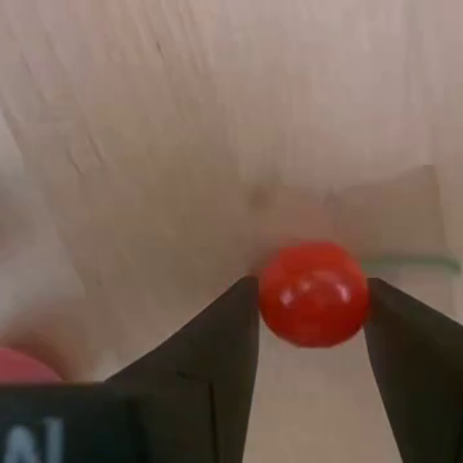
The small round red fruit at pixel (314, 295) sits 9 cm from the camera.
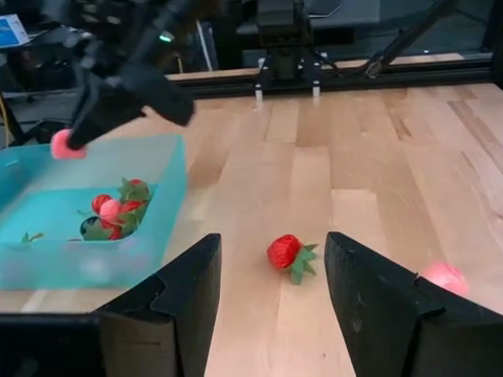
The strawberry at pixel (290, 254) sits 30 cm from the camera.
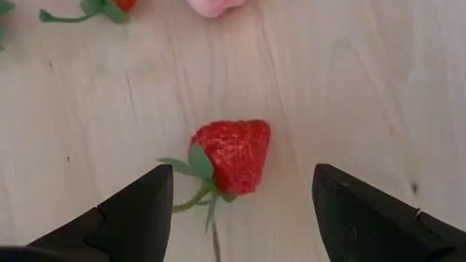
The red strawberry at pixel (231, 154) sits 13 cm from the camera.
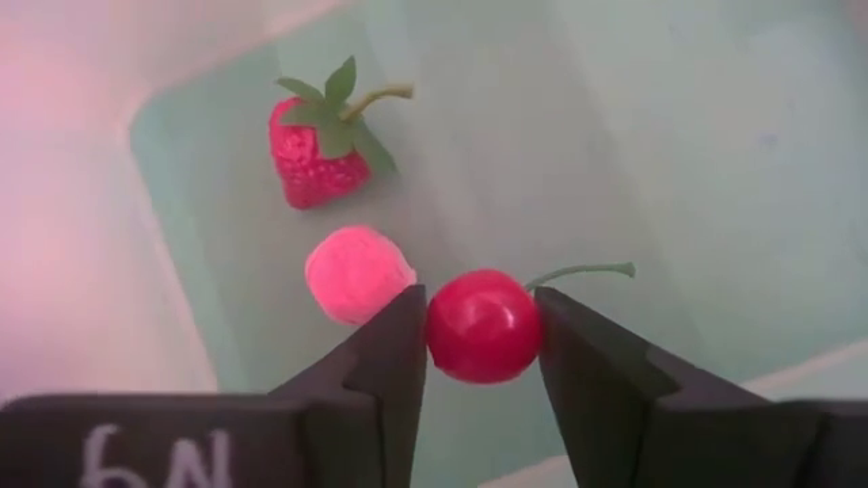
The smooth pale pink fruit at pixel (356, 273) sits 12 cm from the camera.
